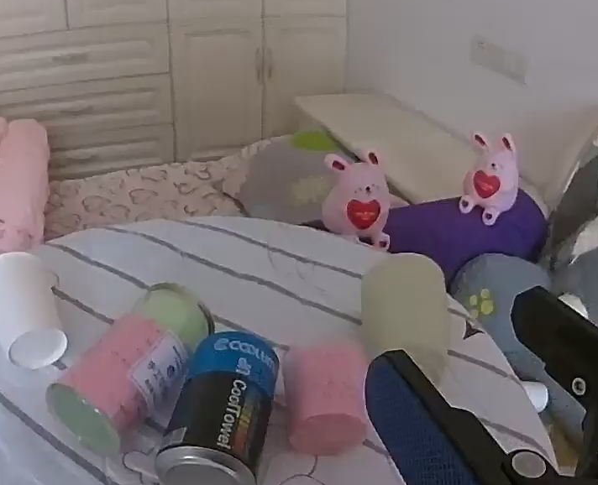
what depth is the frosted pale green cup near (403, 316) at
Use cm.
approx. 39.9 cm
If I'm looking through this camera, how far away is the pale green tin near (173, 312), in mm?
approx. 378 mm
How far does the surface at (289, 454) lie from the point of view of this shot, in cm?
approx. 34.8 cm
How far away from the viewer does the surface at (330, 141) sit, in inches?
approx. 61.6 in
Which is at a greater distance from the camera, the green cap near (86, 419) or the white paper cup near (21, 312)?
the white paper cup
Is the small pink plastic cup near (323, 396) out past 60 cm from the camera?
no
